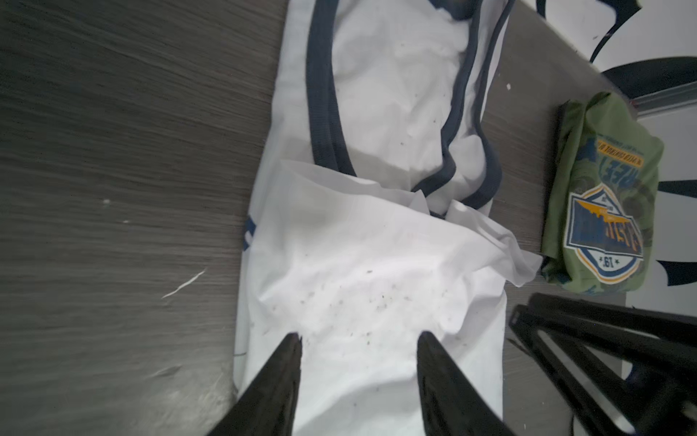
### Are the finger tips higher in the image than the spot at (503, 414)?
yes

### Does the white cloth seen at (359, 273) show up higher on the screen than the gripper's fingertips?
yes

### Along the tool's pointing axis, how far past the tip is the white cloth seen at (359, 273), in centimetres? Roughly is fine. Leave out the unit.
6

